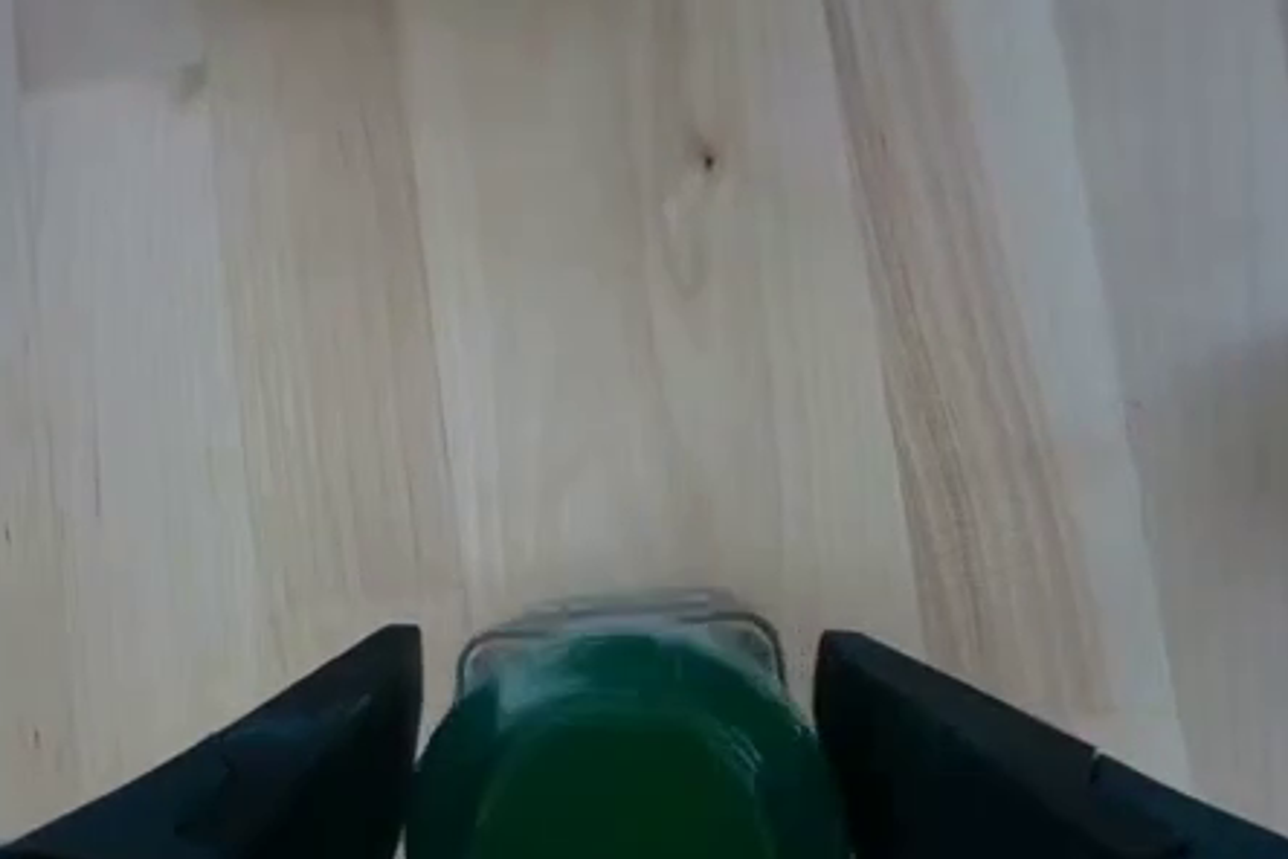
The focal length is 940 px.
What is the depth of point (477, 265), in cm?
21.1
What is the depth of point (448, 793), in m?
0.082
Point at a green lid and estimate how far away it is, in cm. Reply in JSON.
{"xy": [625, 828], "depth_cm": 7.7}
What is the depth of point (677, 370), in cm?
20.4
